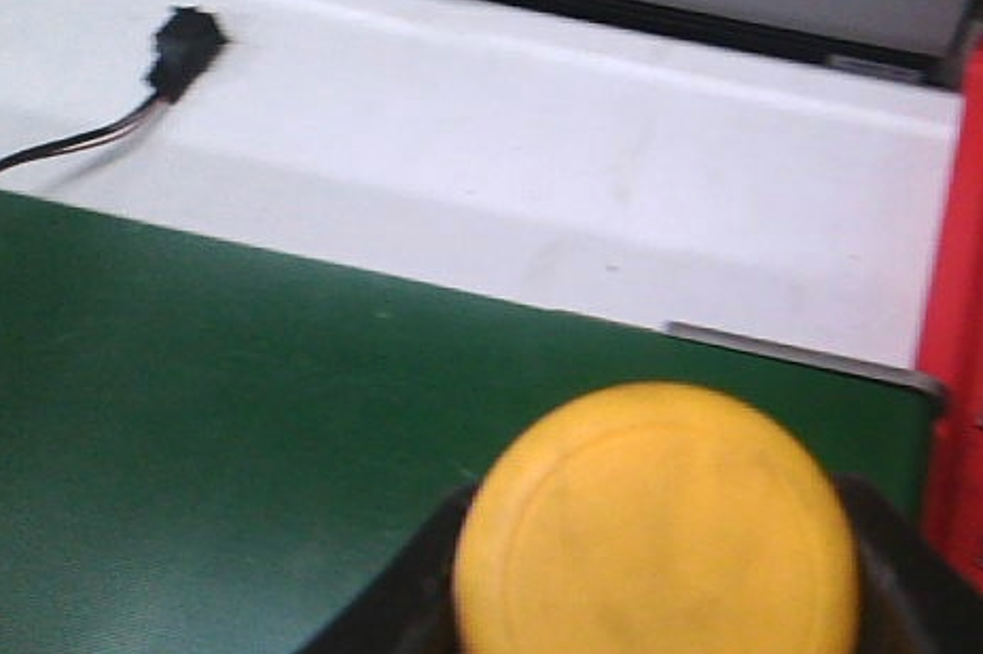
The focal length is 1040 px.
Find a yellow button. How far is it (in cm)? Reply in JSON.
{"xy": [659, 578], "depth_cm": 8.8}
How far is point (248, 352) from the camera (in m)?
0.284
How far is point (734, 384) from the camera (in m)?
0.276
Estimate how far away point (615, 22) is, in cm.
45.2
